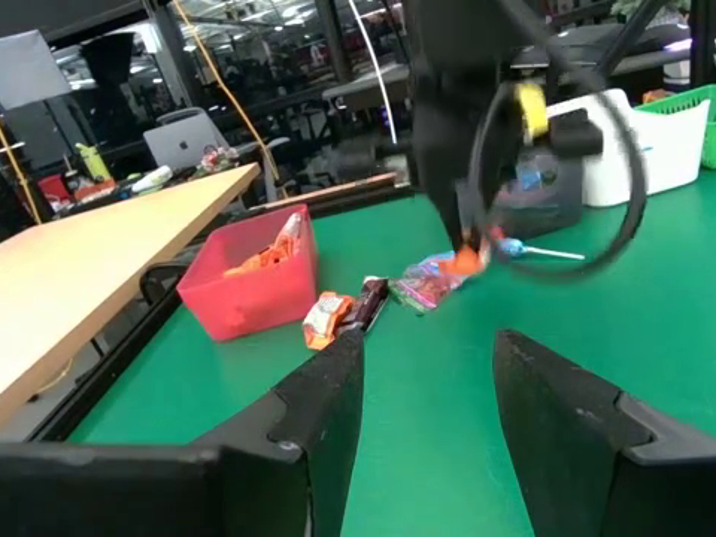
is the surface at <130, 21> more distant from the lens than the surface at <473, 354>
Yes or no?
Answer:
Yes.
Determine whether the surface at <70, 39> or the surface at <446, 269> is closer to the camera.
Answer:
surface at <446, 269>
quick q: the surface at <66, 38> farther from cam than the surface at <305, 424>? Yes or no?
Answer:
Yes.
